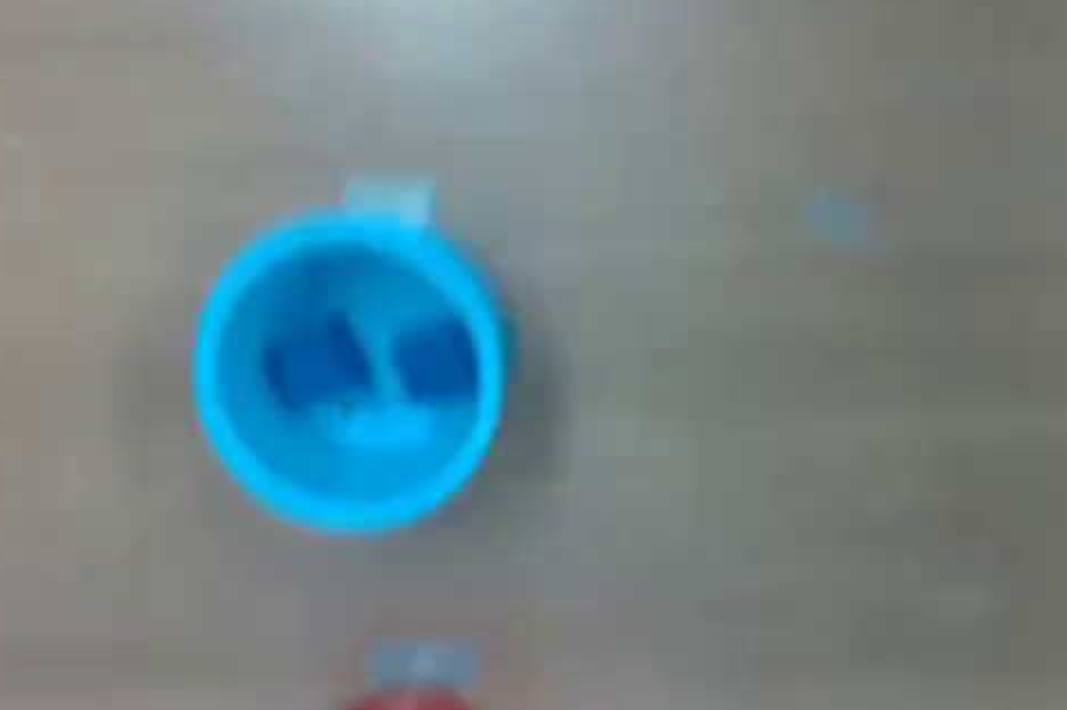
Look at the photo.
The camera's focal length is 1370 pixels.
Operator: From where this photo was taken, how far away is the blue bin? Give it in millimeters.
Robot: about 495 millimetres
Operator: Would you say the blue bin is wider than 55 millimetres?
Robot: yep
